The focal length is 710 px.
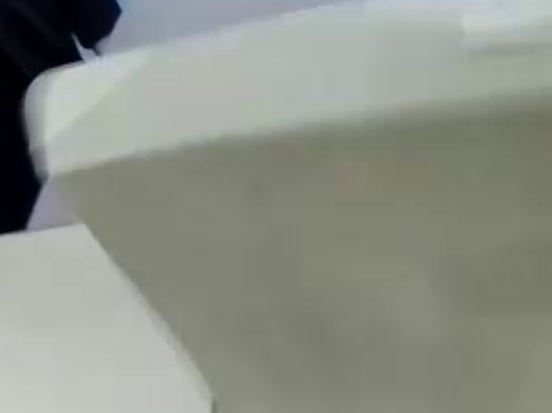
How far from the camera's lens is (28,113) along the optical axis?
745 millimetres

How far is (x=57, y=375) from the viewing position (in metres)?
0.375

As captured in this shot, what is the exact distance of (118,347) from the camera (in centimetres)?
37.2

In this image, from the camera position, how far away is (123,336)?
0.376 meters

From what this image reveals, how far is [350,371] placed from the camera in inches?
8.78

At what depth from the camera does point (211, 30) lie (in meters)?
0.703

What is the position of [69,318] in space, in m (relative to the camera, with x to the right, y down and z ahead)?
(-0.123, 0.064, 0.402)

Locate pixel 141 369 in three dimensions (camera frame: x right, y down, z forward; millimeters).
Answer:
(-71, 83, 357)

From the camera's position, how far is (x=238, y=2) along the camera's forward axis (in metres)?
0.718

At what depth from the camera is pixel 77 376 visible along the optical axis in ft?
1.212

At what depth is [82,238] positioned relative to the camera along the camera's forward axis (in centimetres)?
44.2
